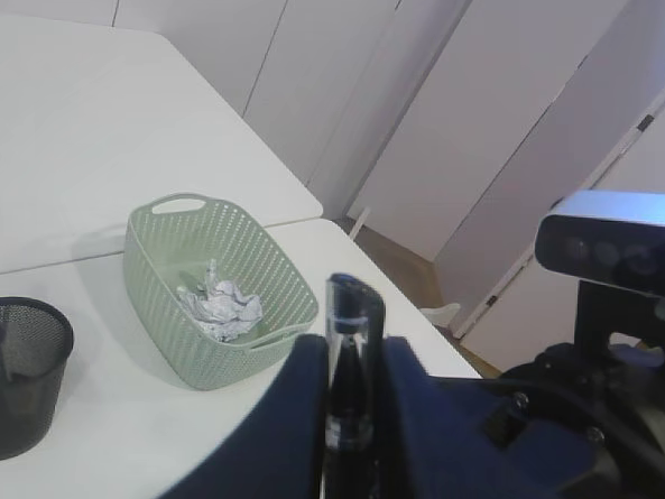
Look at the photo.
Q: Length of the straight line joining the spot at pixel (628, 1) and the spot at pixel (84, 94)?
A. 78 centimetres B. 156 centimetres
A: B. 156 centimetres
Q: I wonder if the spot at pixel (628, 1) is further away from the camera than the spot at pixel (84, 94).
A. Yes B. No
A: A. Yes
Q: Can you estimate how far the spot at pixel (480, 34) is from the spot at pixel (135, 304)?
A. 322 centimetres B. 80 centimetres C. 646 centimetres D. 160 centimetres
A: D. 160 centimetres
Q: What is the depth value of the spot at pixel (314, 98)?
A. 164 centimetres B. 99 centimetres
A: A. 164 centimetres
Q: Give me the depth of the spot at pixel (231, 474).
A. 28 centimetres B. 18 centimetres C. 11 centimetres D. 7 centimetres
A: D. 7 centimetres
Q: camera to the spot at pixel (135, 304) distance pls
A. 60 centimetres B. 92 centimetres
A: A. 60 centimetres
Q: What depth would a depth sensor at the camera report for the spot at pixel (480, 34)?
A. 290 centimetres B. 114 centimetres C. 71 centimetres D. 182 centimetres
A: D. 182 centimetres
